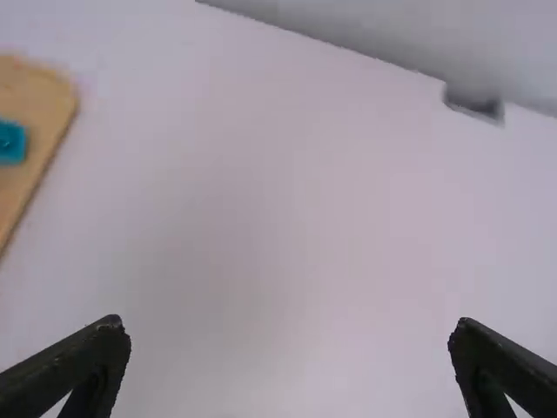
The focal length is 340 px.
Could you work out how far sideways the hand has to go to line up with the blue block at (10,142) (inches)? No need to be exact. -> left: 9 in
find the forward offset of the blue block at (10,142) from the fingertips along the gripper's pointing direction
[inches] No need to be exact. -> 8 in
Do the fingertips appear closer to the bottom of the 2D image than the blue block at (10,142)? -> yes
